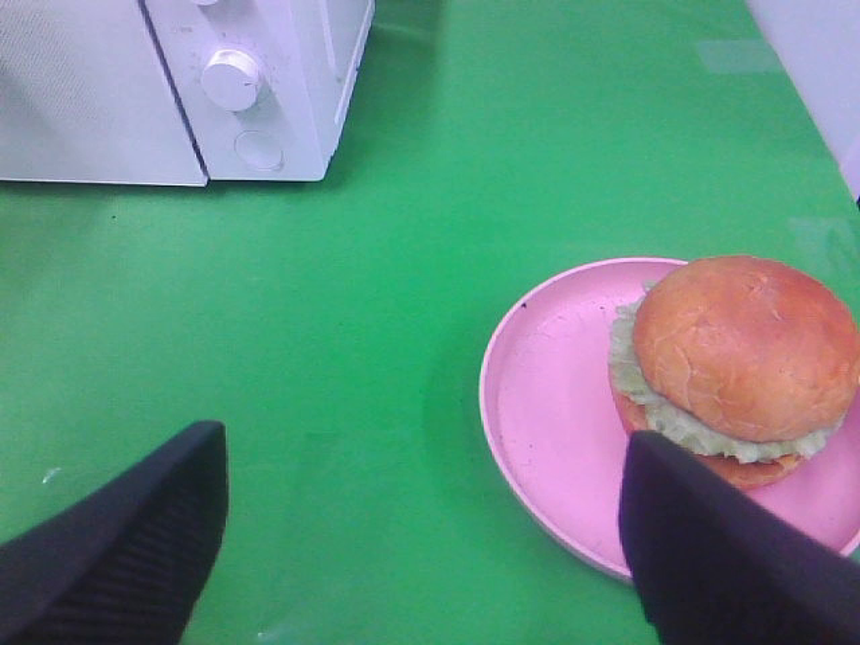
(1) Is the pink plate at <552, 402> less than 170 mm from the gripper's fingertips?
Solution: no
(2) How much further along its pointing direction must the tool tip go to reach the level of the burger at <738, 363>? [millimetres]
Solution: 171 mm
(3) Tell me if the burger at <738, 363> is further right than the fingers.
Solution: yes
